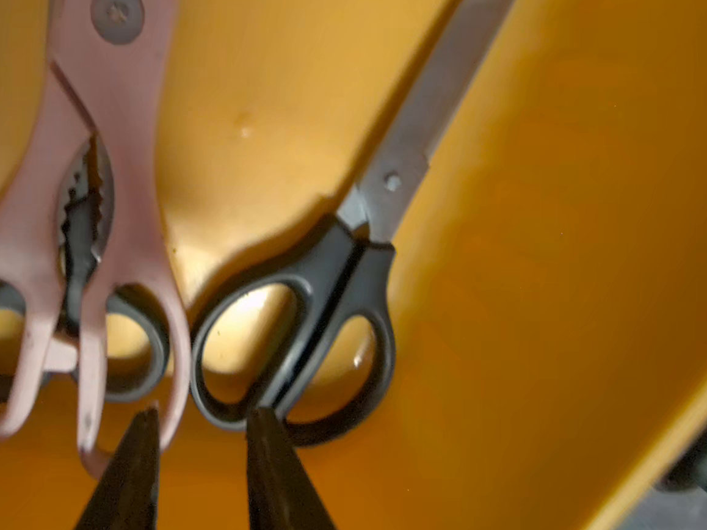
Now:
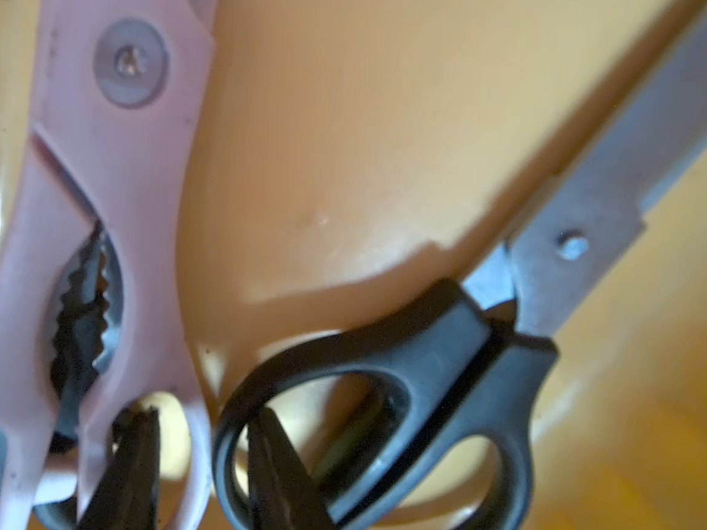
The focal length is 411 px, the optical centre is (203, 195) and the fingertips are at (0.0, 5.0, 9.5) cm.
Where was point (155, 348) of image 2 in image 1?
[139, 238]
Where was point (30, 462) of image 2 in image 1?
[44, 323]
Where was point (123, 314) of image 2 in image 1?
[114, 208]
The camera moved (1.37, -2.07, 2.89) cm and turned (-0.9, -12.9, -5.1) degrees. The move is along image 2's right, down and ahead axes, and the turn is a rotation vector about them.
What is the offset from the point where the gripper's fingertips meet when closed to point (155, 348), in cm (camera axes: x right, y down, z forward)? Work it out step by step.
Match in image 1: (139, 238)
Lens distortion: small
With the camera's turn undone = (139, 238) rotated by (0.9, 12.9, 5.1) degrees = (229, 229)
Disparity in y = 229 - 348 = -119 px
Pixels from centre = 229 - 195 = 34 px
Depth = (focal length × move down - pixels from centre × move ahead) / disparity = (411 × (-2.07) - 34 × 2.89) / (-119) = (-850.77 - 98.26) / (-119) = -949.03 / (-119) = 8.0 cm
Right of the camera ≈ -0.9 cm
Down from the camera ≈ 2.8 cm
From the fingertips = (right, down, depth) - fingertips = (-0.9, 2.8, 8.0) - (0.0, 5.0, 9.5) = (-0.9, -2.2, -1.5) cm
Between the fingers? no
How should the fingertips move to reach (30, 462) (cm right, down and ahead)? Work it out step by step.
Match in image 1: (44, 323)
Lens distortion: small
With the camera's turn undone = (44, 323) rotated by (0.9, 12.9, 5.1) degrees = (134, 299)
Disparity in y = 299 - 462 = -163 px
Pixels from centre = 299 - 195 = 104 px
Depth = (focal length × move down - pixels from centre × move ahead) / disparity = (411 × (-2.07) - 104 × 2.89) / (-163) = (-850.77 - 300.56) / (-163) = -1151.33 / (-163) = 7.1 cm
Right of the camera ≈ -3.0 cm
Down from the camera ≈ 4.3 cm
From the fingertips = (right, down, depth) - fingertips = (-3.0, 4.3, 7.1) - (0.0, 5.0, 9.5) = (-3.0, -0.7, -2.4) cm
Between the fingers? maybe
